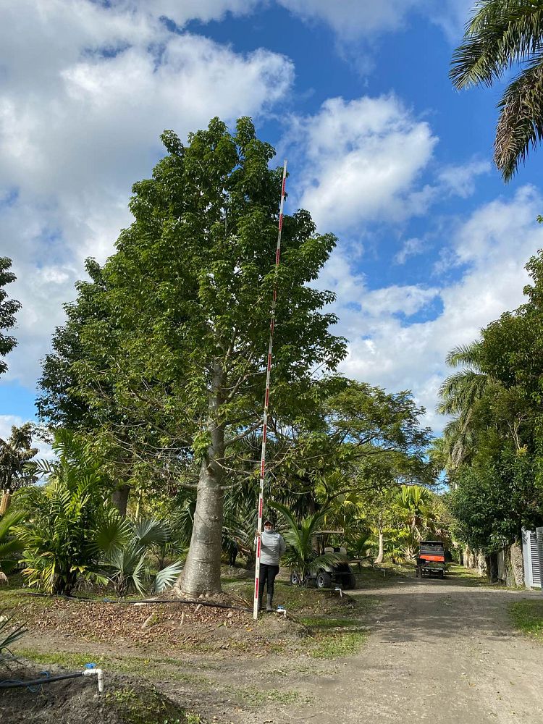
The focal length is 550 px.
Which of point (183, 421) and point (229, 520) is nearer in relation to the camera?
point (183, 421)

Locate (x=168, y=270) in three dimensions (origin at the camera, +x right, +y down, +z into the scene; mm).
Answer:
(-2130, -1891, 11312)

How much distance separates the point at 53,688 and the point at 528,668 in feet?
22.1

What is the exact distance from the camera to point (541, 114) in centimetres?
1366

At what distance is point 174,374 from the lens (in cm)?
1060

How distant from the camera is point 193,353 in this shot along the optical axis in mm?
10570

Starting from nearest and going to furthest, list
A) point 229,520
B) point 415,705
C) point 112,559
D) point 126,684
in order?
point 126,684, point 415,705, point 112,559, point 229,520

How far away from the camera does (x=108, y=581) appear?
11242 mm

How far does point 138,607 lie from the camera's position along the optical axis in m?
9.98

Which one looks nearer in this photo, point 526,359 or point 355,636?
point 355,636

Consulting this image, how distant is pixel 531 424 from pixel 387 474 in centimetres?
685

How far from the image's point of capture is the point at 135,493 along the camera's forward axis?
16000 mm

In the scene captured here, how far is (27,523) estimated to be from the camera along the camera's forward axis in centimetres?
1204

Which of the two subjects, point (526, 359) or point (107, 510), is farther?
point (526, 359)

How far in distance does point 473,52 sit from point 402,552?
113 ft

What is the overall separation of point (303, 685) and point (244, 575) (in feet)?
41.5

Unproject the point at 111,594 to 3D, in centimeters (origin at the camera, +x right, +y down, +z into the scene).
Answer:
(-368, 535, 1262)

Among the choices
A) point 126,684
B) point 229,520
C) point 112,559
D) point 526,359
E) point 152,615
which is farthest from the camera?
point 229,520

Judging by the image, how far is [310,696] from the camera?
591cm

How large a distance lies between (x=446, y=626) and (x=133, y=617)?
6.40 meters

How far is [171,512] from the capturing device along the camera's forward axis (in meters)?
17.1

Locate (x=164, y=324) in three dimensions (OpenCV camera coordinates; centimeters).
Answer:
(-204, -71, 1045)

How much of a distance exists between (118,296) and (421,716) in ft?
30.2
